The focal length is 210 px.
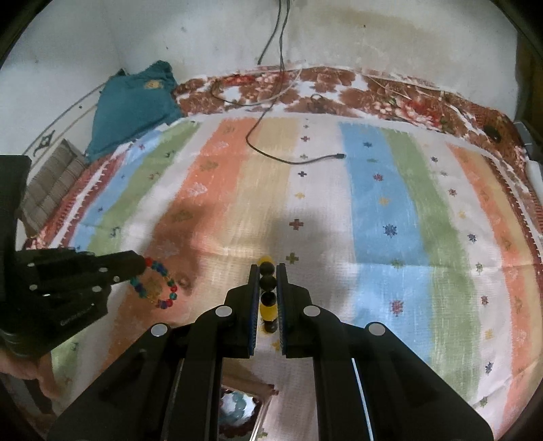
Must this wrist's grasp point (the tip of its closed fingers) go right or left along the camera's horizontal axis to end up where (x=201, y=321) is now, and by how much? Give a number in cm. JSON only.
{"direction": "left", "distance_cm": 2.8}

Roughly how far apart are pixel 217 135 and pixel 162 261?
1.101ft

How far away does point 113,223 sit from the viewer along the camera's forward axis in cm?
33.7

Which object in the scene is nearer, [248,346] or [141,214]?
[248,346]

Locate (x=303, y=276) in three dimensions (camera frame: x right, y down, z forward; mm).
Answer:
(40, 67, 248)

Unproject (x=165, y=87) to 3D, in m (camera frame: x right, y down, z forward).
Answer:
(-0.449, -0.574, 0.669)

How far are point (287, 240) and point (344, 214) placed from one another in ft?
0.309

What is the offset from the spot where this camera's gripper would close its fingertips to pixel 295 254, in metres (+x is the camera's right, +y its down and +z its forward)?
(0.031, 0.006, 0.138)

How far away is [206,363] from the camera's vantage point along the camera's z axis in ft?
0.166

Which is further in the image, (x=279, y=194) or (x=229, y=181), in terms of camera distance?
(x=229, y=181)

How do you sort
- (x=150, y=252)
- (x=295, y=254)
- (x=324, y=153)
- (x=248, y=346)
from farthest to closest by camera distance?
(x=324, y=153), (x=150, y=252), (x=295, y=254), (x=248, y=346)

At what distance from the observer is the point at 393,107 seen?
508mm

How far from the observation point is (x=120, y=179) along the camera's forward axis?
0.434 metres

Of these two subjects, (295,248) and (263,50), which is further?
(263,50)

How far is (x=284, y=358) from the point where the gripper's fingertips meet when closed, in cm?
13.1

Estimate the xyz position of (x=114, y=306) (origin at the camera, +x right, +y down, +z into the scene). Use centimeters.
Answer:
(-23.6, 12.7, 23.1)

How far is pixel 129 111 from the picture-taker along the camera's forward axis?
0.554m

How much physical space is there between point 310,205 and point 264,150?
0.564 feet

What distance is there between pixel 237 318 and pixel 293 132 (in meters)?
0.448

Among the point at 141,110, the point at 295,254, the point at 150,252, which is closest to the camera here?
the point at 295,254

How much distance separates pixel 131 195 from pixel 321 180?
0.393 m

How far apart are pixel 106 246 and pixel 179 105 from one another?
1.903ft

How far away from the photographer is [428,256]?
234mm

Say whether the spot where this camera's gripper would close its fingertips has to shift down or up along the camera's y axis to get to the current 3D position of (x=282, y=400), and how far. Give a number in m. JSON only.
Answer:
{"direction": "down", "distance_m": 0.154}

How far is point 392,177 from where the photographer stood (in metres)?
0.336

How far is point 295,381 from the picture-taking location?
6.86 inches

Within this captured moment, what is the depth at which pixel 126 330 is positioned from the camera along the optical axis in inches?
8.21
